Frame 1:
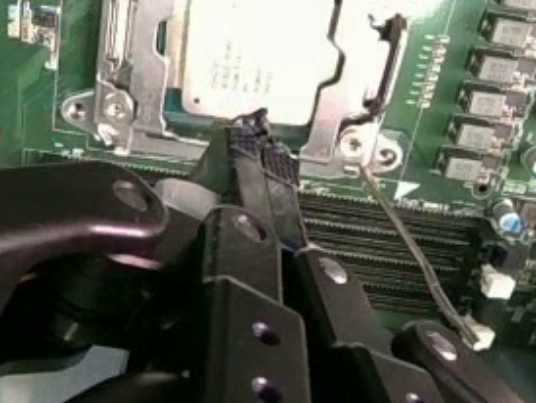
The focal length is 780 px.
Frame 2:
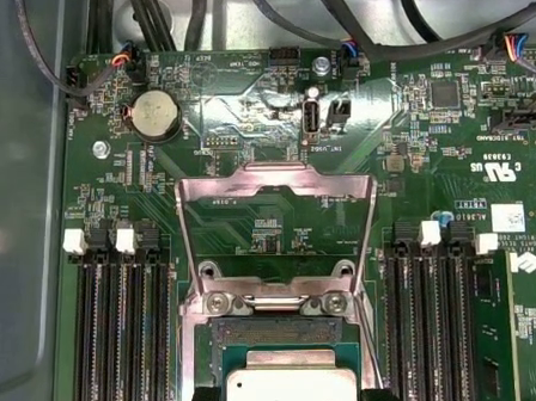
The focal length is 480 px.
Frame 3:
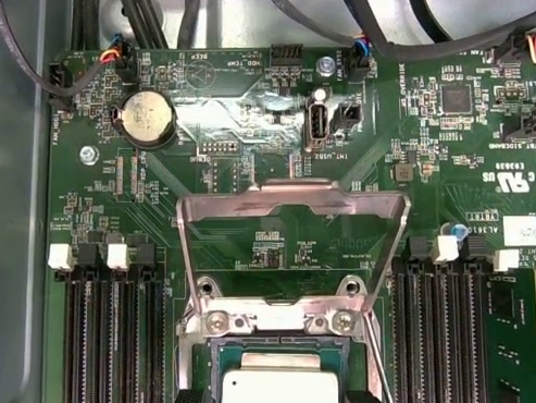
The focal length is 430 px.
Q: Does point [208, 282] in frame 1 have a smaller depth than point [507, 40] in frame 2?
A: Yes
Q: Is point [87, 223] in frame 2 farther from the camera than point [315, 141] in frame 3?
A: Yes
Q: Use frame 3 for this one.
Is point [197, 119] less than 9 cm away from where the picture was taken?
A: No
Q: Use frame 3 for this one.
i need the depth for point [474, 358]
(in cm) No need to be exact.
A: 16
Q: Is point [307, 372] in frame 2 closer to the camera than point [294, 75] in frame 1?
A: Yes
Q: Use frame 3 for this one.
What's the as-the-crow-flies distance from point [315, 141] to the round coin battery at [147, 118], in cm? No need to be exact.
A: 6
